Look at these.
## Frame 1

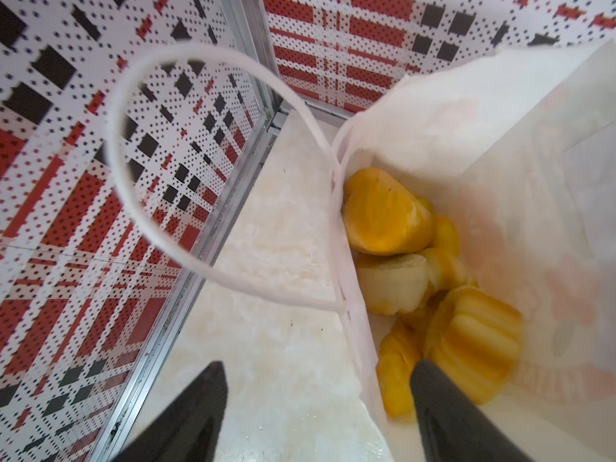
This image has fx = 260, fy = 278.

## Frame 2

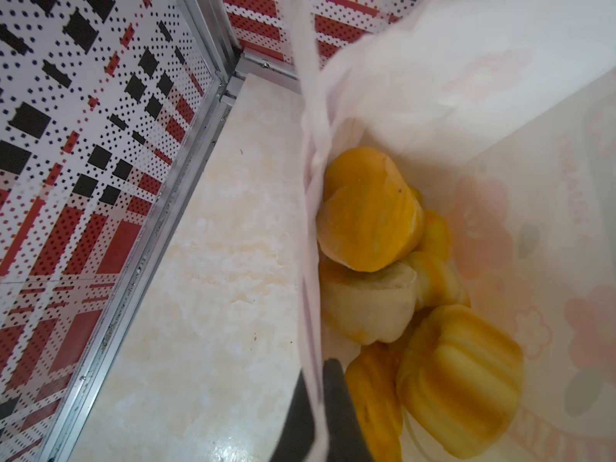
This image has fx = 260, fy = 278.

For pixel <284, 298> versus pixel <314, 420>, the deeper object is pixel <284, 298>.
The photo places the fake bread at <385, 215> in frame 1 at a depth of 6.9 inches.
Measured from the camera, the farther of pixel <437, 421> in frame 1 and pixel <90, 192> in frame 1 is pixel <90, 192> in frame 1.
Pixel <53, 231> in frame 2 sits 10.4 inches from the camera.
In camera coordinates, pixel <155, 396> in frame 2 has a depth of 12.2 inches.
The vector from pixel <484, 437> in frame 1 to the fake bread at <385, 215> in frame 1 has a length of 5.1 inches.
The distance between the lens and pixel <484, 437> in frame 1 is 2.4 inches.
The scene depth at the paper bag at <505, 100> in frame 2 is 4.4 inches.
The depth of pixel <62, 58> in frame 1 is 8.0 inches.
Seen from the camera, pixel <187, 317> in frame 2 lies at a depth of 12.6 inches.
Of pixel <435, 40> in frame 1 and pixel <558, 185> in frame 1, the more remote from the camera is pixel <435, 40> in frame 1.
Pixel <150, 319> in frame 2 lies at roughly 12.7 inches from the camera.
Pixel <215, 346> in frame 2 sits 12.4 inches from the camera.
